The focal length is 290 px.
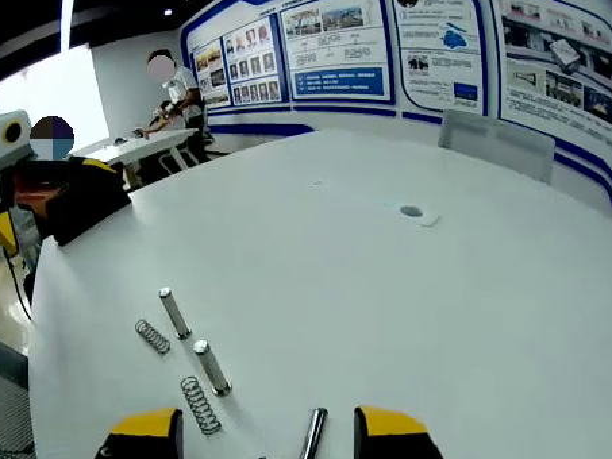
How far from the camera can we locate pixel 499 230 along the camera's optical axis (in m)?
0.404

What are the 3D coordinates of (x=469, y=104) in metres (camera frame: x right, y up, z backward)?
(1.169, 0.927, -1.649)

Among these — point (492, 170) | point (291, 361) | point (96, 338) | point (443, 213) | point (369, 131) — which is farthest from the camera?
point (369, 131)

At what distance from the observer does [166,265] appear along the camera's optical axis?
370mm

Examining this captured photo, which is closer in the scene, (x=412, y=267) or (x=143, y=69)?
(x=412, y=267)

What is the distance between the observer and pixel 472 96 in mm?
1598

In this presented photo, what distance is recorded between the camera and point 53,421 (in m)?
0.142

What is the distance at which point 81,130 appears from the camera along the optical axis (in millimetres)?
3171

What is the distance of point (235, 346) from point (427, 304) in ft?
0.650

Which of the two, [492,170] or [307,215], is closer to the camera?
[307,215]

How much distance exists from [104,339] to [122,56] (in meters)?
4.958

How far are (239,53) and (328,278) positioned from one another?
3.667 meters

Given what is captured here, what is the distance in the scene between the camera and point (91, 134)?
3310 millimetres

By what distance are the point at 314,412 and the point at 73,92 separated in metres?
4.939

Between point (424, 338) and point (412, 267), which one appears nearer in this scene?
point (424, 338)

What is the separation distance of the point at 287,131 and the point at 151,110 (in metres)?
2.500

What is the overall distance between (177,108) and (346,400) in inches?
112.62

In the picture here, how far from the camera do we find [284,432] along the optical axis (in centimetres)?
16.4

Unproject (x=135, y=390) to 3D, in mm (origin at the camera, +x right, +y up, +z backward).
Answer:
(-151, -140, -190)

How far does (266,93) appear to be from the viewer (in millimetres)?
3091

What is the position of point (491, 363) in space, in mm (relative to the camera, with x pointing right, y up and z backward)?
(174, -110, -198)

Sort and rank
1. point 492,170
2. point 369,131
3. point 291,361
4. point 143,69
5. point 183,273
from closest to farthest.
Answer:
point 291,361
point 183,273
point 492,170
point 369,131
point 143,69

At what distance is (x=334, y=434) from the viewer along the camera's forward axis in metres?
0.162
